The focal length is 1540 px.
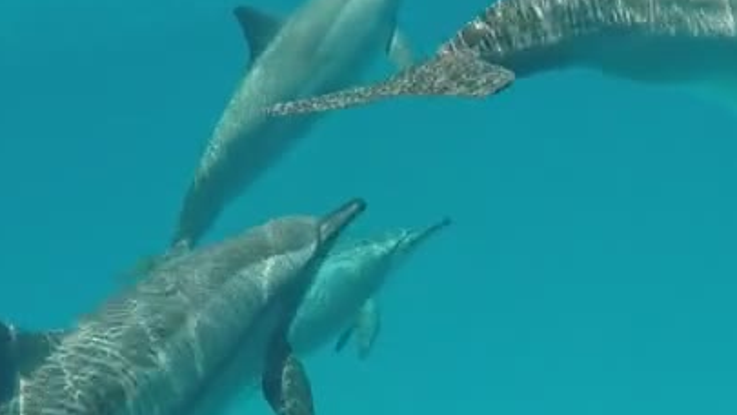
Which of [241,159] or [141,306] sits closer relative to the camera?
[141,306]

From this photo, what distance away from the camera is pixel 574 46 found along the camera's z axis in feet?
19.4

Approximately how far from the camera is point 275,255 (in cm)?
757

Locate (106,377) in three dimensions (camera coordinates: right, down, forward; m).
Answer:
(-1.07, 0.70, 6.29)

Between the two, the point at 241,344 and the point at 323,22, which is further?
the point at 323,22

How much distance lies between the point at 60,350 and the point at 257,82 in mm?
4019

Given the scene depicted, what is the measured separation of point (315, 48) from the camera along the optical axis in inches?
405

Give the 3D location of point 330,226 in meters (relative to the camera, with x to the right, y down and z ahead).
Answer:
(-0.19, 0.10, 7.67)

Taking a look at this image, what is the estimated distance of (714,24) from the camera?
6.44 metres

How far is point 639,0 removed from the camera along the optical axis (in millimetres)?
6096

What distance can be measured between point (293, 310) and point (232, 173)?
2571 millimetres

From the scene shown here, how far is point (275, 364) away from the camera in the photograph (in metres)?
7.35

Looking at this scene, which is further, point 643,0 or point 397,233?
point 397,233

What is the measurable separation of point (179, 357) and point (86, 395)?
62 cm

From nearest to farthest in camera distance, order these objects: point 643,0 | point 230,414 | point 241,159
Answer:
point 643,0 → point 230,414 → point 241,159

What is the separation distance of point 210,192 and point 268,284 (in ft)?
8.87

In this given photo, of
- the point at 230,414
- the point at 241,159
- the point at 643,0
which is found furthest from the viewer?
the point at 241,159

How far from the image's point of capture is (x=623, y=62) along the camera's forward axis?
6.16 meters

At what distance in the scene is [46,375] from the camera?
626 centimetres

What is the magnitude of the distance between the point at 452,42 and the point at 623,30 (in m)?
0.79

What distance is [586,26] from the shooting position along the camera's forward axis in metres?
5.92

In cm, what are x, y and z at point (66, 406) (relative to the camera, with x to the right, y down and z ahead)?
(-120, 79, 611)

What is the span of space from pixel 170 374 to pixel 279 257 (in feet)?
3.81
